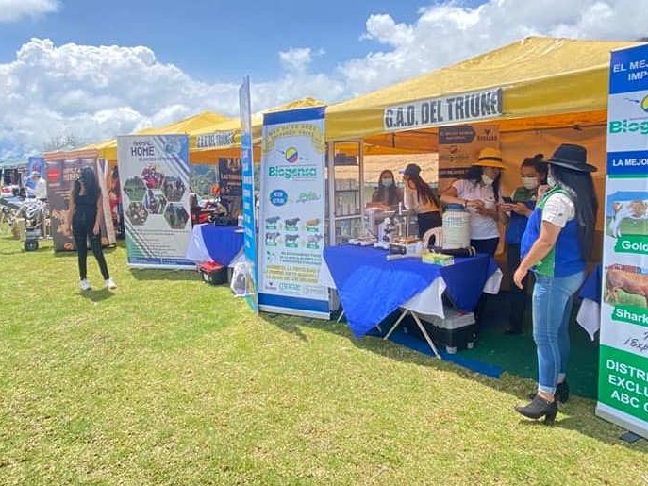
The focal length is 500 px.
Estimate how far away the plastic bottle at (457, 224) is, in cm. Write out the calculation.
Edge pixels: (456, 204), (455, 249)
Real span ≈ 34.7 cm
Span in pixels = √((456 − 455)² + (249 − 204)²) = 45 px
Depth = focal length × real span ÷ span in pixels = 500 × 34.7 ÷ 45 = 385.6 cm
